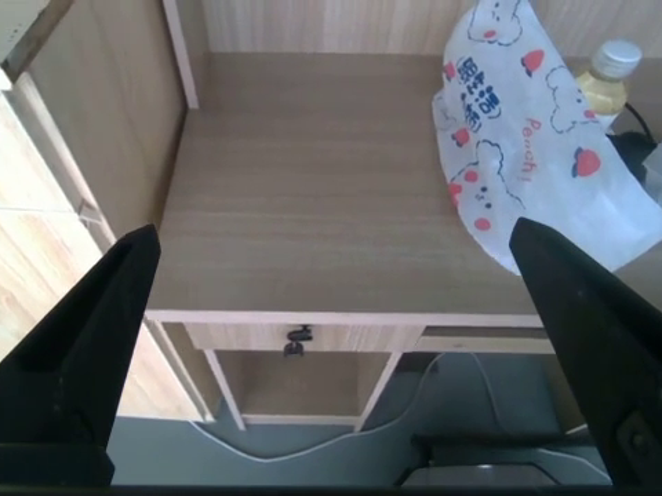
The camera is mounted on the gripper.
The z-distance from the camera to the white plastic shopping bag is forty-seven centimetres.
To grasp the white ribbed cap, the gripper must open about four centimetres.
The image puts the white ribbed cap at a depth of forty-four centimetres.
